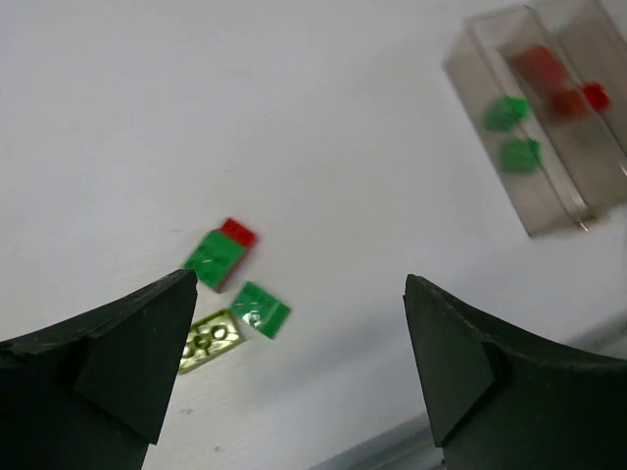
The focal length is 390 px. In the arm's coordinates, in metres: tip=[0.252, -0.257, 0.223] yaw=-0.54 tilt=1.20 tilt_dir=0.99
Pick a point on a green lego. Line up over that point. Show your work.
Green lego: at (265, 312)
Spot straight below the gripper: (283, 327)
Gap right in the image ≈ -0.017 m
Gap up in the image ≈ 0.011 m
Image right, in the arm's axes = (cos(yaw), sin(yaw)) = (cos(-0.54), sin(-0.54)) = (0.858, -0.514)
Image up, in the arm's axes = (-sin(yaw), cos(yaw)) = (0.514, 0.858)
Move = gap right × image right + gap up × image up = -0.017 × (0.858, -0.514) + 0.011 × (0.514, 0.858) = (-0.009, 0.018) m
Goal = tip + move = (0.252, -0.257) + (-0.009, 0.018) = (0.243, -0.239) m
Distance to move = √((-0.009)² + 0.018²) = 0.02012 m
Lined up before the move (within 0.02 m)? 0.02012 ≥ 0.02, so no
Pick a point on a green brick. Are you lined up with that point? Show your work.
Green brick: at (218, 254)
Spot straight below the gripper: (283, 327)
Gap right in the image ≈ -0.056 m
Gap up in the image ≈ 0.056 m
Image right, in the arm's axes = (cos(yaw), sin(yaw)) = (cos(-0.54), sin(-0.54)) = (0.858, -0.514)
Image up, in the arm's axes = (-sin(yaw), cos(yaw)) = (0.514, 0.858)
Move = gap right × image right + gap up × image up = -0.056 × (0.858, -0.514) + 0.056 × (0.514, 0.858) = (-0.019, 0.077) m
Goal = tip + move = (0.252, -0.257) + (-0.019, 0.077) = (0.233, -0.180) m
Distance to move = √((-0.019)² + 0.077²) = 0.079 m
Lined up (within 0.02 m)? 0.079 ≥ 0.02, so no
